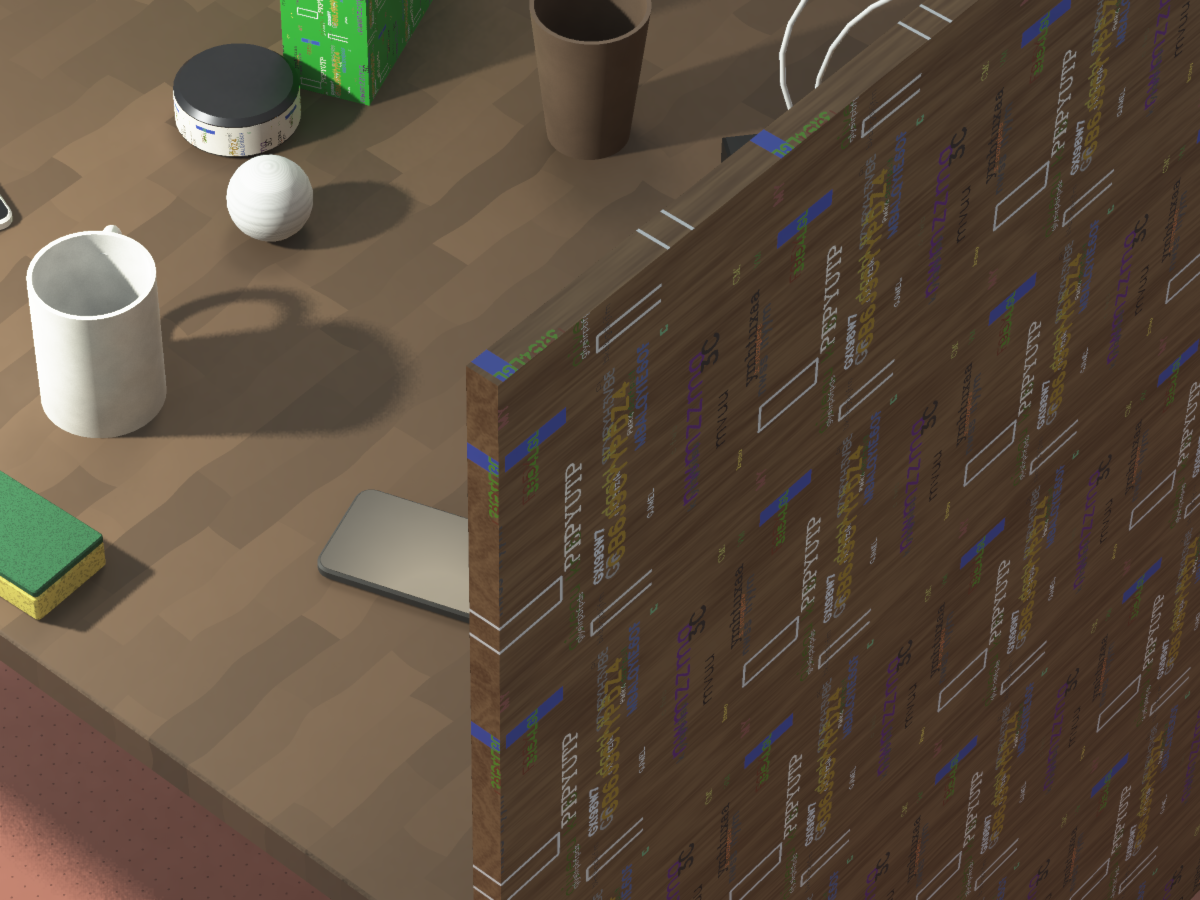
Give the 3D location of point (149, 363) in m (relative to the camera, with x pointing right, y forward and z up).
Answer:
(-0.280, 2.512, 0.054)

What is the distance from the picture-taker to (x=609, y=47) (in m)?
2.63

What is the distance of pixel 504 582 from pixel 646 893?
38.7 centimetres

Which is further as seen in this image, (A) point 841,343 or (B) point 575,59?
(B) point 575,59

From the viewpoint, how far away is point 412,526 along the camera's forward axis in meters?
2.47

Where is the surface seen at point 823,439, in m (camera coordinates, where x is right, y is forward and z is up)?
(0.121, 2.192, 0.006)

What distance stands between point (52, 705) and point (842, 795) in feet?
3.30

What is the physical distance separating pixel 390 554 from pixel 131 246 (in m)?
0.26

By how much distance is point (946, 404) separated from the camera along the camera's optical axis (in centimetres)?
230.1

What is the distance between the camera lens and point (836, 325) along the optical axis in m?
2.13

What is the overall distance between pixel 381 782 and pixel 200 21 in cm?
69.6

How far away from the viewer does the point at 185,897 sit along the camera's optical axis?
10.345ft

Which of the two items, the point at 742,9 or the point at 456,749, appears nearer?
the point at 456,749

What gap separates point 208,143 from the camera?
2.71 meters

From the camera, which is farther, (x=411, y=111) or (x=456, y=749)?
(x=411, y=111)

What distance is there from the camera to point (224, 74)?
2721 millimetres

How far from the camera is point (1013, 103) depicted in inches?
85.44
